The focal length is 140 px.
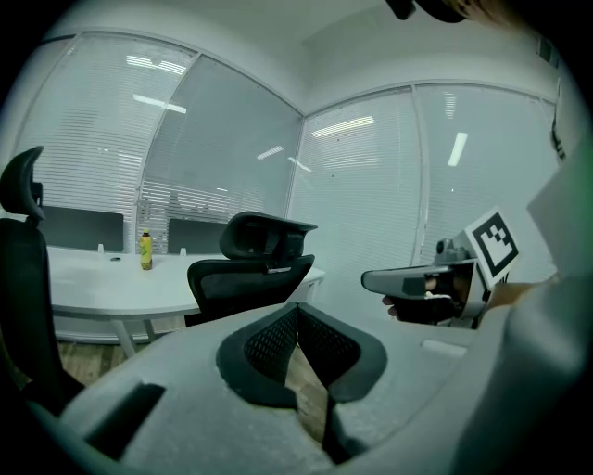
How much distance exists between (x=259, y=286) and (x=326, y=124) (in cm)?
158.4

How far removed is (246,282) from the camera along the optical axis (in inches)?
17.15

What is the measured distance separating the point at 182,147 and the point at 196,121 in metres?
0.226

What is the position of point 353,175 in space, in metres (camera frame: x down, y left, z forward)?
(-0.465, -0.440, 1.022)

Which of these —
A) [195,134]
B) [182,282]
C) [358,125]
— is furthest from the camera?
[358,125]

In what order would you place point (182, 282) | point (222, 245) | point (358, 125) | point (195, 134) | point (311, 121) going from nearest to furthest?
point (222, 245) < point (182, 282) < point (195, 134) < point (358, 125) < point (311, 121)

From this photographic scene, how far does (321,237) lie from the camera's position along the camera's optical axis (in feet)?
3.902

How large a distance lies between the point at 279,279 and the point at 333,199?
0.838 metres

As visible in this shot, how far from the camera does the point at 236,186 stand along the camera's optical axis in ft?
3.493

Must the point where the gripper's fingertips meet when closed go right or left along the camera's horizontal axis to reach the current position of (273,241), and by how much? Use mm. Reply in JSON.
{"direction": "left", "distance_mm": 87}

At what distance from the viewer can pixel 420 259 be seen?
2.282 ft

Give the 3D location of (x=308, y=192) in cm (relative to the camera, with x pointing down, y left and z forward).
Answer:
(-40.5, -9.6, 131.8)

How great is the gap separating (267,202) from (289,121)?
98.6cm

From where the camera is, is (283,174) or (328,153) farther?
(283,174)

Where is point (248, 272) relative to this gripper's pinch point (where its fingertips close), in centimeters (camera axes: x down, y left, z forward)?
(6.2, 15.8, 29.3)

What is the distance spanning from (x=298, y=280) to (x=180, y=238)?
0.852 m

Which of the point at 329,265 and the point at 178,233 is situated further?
the point at 329,265

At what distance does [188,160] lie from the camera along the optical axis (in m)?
0.761

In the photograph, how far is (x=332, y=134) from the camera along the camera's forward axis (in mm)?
1172

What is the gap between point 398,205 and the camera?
802 millimetres

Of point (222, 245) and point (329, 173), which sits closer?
point (222, 245)

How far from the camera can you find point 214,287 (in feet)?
1.255

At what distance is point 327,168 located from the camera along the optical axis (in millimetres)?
1189

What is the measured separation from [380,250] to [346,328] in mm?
959

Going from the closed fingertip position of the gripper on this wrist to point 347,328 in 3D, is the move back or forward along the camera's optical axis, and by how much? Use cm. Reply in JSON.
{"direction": "back", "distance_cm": 4.2}

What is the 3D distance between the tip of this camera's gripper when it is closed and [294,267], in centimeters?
45.6

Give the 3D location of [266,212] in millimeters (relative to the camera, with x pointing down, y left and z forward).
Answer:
(-206, 307, 1320)
